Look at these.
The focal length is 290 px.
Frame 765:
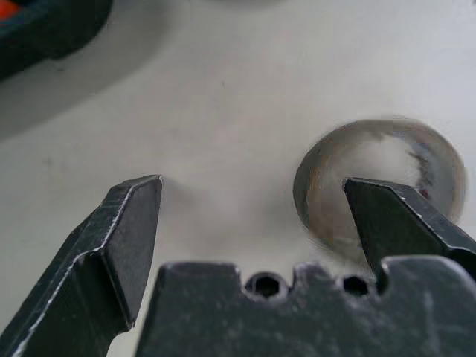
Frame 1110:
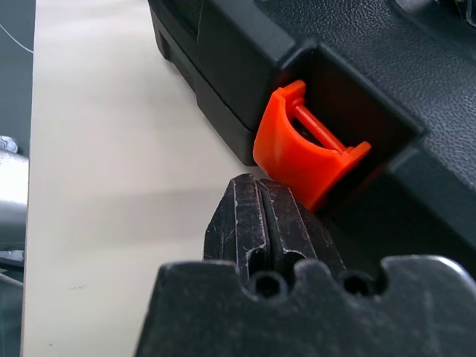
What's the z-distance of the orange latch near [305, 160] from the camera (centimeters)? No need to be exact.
approximately 8 cm

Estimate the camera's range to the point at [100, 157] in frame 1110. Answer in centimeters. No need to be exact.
approximately 12 cm

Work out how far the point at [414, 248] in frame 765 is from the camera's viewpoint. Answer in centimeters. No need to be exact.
approximately 7 cm

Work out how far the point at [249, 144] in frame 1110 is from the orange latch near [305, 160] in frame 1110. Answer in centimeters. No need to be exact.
approximately 3 cm

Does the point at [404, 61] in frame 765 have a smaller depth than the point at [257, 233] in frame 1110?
nope

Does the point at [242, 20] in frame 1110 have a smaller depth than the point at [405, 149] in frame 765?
yep

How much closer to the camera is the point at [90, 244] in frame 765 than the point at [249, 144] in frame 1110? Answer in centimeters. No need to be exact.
5 cm

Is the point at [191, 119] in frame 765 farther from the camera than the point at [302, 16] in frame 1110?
yep

